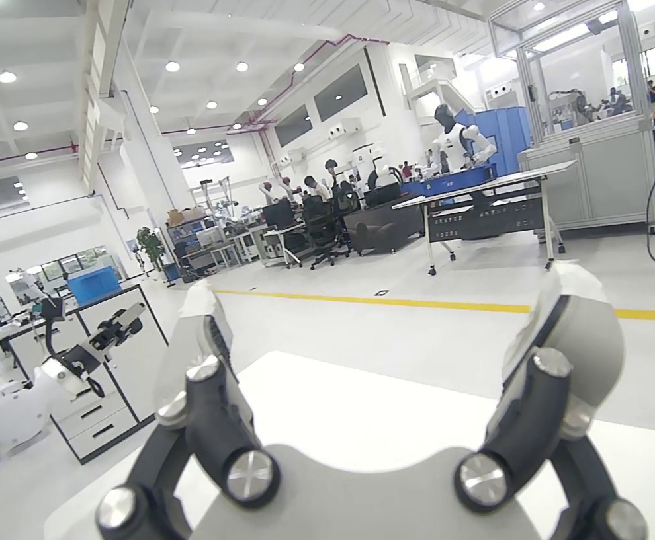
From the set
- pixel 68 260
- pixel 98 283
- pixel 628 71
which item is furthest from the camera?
pixel 68 260

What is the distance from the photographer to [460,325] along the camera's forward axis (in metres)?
2.08

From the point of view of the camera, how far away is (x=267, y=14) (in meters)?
4.23

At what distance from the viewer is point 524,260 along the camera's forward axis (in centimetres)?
269.8

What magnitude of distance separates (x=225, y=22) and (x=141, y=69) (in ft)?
5.85

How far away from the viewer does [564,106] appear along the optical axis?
2493 mm

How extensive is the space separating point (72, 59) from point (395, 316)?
19.833 feet

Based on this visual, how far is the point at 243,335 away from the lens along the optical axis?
3472mm

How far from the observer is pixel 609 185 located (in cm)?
230.1

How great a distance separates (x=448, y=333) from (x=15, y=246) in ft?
26.51

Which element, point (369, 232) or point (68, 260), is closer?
point (369, 232)

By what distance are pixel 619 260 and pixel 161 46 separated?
634.3 centimetres

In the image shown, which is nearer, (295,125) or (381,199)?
(381,199)

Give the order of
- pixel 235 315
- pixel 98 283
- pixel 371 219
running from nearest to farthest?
1. pixel 98 283
2. pixel 235 315
3. pixel 371 219

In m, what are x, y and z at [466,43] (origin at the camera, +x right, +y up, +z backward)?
(2.919, 4.782, -6.159)

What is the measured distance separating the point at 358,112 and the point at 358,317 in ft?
18.38

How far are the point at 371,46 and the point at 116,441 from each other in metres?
7.69

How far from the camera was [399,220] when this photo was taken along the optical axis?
497.8 centimetres

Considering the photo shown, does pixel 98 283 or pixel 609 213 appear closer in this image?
pixel 609 213

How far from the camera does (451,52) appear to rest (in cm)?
649.3

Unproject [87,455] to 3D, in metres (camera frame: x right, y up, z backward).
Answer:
(-1.716, -1.323, -2.260)

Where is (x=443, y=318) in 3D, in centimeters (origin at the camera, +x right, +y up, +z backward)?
(85.3, -35.6, -225.6)

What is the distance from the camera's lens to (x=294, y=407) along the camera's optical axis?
68.1cm
